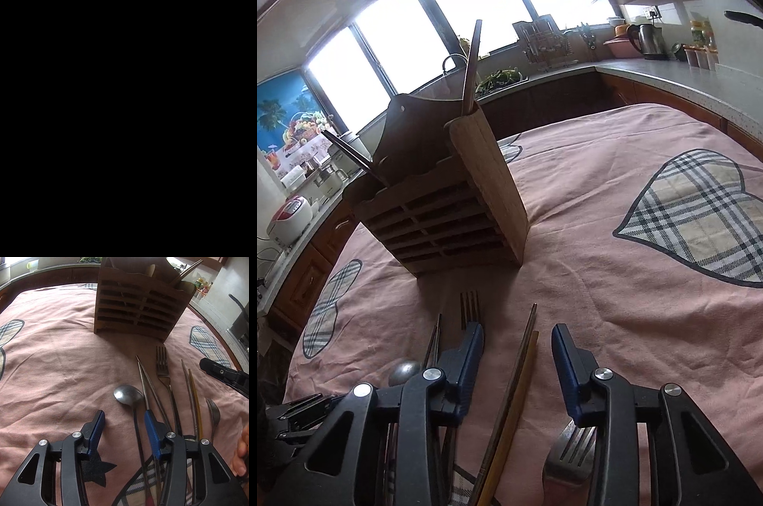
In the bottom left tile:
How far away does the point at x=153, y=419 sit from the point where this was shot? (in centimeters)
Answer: 9.7
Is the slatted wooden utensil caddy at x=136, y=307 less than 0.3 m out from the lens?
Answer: yes
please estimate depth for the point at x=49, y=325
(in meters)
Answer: 0.171
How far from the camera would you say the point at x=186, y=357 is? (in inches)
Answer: 8.7
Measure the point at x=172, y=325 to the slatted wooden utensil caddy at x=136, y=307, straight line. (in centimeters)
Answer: 7.5
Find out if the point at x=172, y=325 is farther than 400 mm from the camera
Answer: no
